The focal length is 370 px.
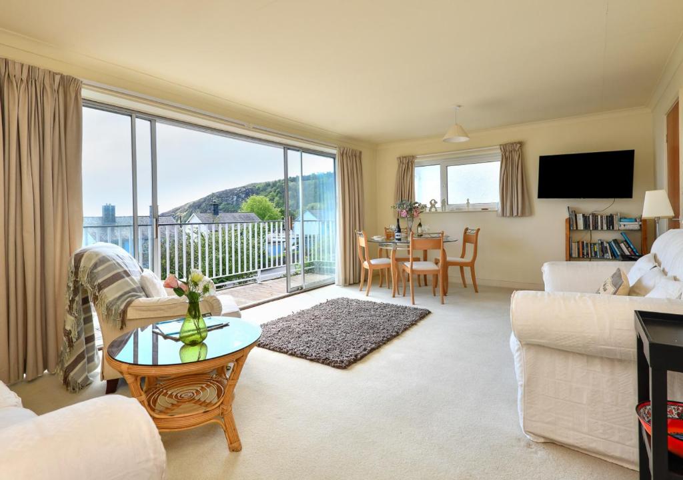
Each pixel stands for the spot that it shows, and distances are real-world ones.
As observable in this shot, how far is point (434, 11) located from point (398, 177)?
4031 mm

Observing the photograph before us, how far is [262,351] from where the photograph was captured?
301cm

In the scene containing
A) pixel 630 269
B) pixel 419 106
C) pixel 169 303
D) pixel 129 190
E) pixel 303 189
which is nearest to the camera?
pixel 169 303

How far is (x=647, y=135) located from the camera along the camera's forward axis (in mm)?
4512

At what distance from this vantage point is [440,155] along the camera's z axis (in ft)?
19.5

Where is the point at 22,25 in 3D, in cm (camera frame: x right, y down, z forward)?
(-204, -137, 236)

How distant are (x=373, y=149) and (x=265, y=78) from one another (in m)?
3.43

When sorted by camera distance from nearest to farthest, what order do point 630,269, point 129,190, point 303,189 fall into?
point 630,269, point 129,190, point 303,189

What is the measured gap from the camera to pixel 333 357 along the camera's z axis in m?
2.78

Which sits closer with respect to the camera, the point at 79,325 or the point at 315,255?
the point at 79,325

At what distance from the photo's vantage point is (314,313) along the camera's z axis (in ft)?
13.3

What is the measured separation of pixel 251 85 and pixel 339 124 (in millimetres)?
1779

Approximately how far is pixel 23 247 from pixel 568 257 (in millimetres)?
5513

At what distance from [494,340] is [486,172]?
3247 millimetres

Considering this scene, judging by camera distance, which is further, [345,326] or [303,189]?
[303,189]

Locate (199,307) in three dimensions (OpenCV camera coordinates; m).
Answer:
(-0.82, 0.39, 2.15)

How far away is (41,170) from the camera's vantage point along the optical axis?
2615 millimetres

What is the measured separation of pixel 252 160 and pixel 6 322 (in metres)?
4.06

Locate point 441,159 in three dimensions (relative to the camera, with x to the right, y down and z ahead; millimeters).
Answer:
(1616, -1313, 5984)

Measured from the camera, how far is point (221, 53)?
9.31ft

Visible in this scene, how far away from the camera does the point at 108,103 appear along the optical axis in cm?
320

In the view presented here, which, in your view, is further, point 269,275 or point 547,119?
point 269,275

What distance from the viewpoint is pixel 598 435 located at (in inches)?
62.8
